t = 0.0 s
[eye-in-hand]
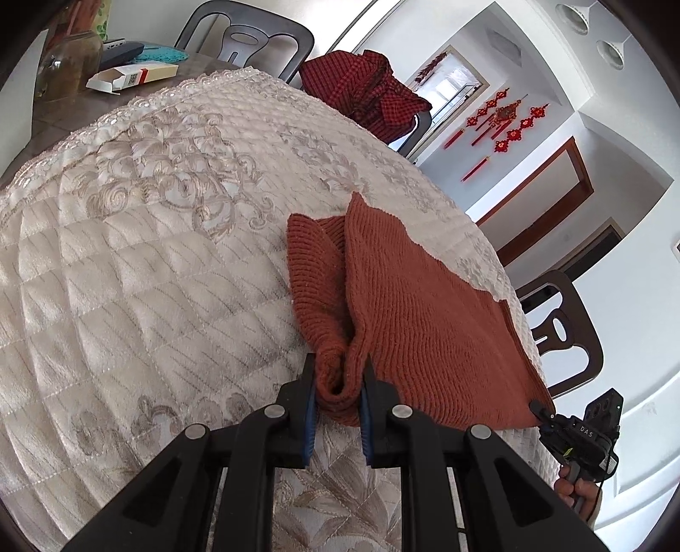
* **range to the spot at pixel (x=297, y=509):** 8.1cm
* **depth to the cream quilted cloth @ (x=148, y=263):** 10.3cm
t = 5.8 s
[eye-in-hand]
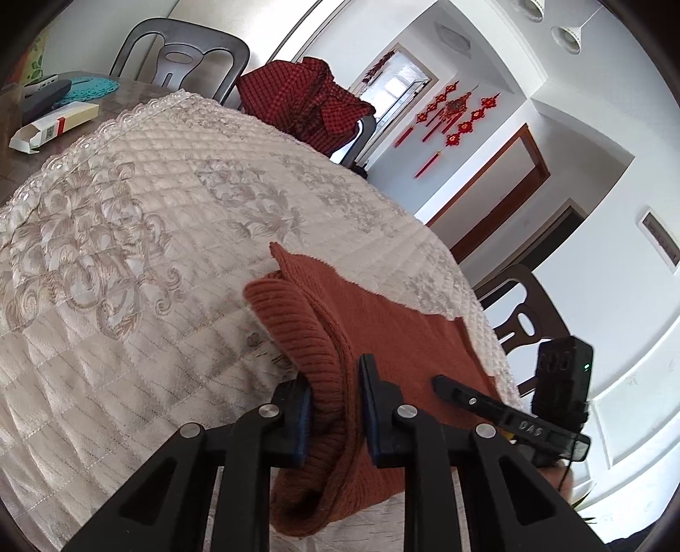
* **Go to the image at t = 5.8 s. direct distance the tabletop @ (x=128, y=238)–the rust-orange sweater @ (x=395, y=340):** 23.8cm
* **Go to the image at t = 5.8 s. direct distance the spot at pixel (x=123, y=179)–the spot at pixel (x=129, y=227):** 6.7cm
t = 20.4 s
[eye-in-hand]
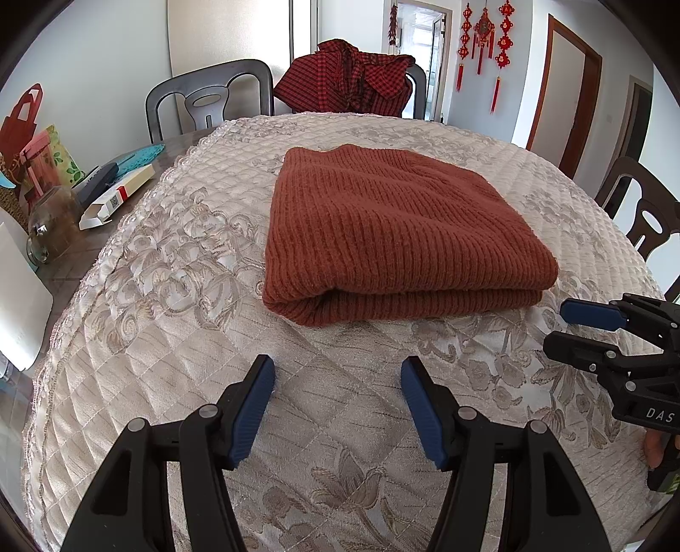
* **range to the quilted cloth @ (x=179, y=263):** 16.4cm
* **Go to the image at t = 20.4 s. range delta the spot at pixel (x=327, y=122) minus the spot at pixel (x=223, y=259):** 24.9cm
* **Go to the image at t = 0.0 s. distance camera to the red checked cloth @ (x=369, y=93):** 62.2cm
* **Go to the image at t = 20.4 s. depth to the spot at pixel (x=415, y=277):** 11.3cm
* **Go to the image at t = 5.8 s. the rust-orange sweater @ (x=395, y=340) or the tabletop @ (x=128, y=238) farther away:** the rust-orange sweater
